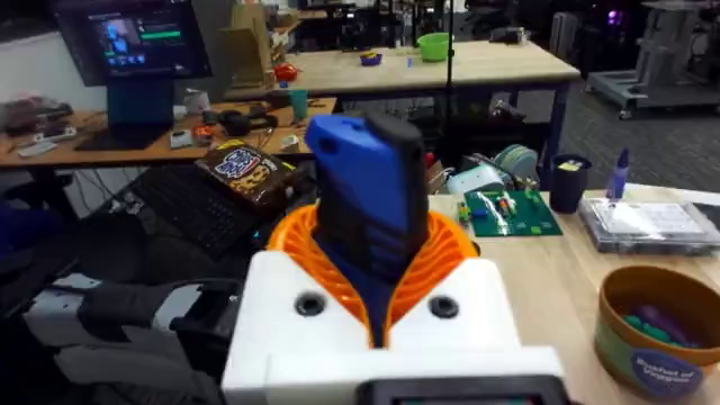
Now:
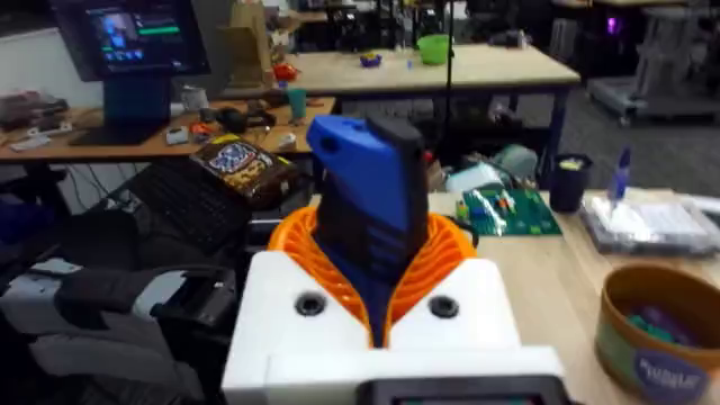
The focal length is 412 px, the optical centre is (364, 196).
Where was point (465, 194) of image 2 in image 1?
[466, 195]
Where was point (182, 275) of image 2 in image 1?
[198, 288]
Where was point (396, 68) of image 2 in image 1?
[396, 66]
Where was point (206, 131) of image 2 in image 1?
[209, 134]
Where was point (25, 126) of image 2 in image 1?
[30, 132]
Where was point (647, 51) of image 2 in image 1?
[647, 43]
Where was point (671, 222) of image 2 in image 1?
[668, 221]
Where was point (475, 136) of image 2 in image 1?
[475, 134]
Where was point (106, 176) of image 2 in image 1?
[110, 177]
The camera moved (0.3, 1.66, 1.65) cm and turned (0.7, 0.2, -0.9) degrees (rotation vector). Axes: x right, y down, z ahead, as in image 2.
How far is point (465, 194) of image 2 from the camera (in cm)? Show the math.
In image 1: (466, 195)
Lens distortion: small
With the camera's turn undone = (466, 195) rotated by (-0.7, -0.2, 0.9) degrees = (464, 202)
Parallax in y = 202 - 194 = 8 px, too small to triangulate
Estimated depth ≈ 91.7 cm
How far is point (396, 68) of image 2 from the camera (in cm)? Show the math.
In image 1: (396, 66)
Lens distortion: small
With the camera's turn undone = (396, 66) rotated by (-0.7, -0.2, 0.9) degrees = (396, 72)
Parallax in y = 72 - 68 = 4 px, too small to triangulate
Estimated depth ≈ 230.0 cm
